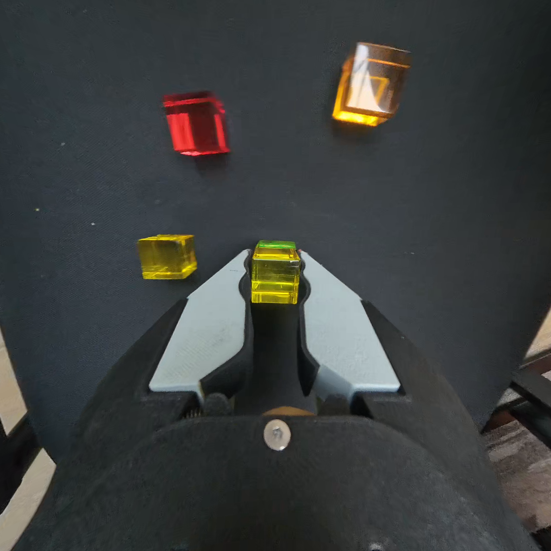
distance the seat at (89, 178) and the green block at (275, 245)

~12.5 cm.

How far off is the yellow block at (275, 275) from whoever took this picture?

~11.9 cm.

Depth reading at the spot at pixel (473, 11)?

~11.5 cm.

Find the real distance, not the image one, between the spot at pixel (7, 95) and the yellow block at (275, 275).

~18.5 cm.

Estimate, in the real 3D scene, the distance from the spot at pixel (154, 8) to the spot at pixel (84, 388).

~25.7 cm.

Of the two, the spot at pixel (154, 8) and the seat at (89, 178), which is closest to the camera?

The spot at pixel (154, 8).

